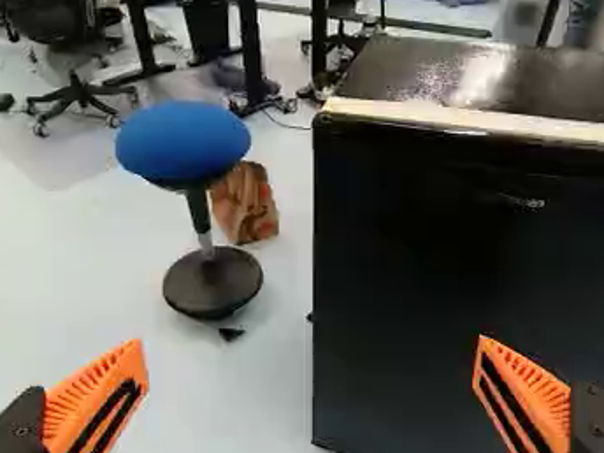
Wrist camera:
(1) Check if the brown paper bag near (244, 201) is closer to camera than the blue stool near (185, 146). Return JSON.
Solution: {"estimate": false}
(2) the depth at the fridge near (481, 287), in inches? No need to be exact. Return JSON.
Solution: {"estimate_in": 21}
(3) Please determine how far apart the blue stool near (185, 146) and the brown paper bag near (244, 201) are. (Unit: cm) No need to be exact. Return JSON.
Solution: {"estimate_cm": 54}
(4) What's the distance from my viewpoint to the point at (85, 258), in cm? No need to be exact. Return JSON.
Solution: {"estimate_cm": 153}
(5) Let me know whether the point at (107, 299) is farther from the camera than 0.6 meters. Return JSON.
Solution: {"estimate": true}
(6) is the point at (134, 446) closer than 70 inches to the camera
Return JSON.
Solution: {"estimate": true}
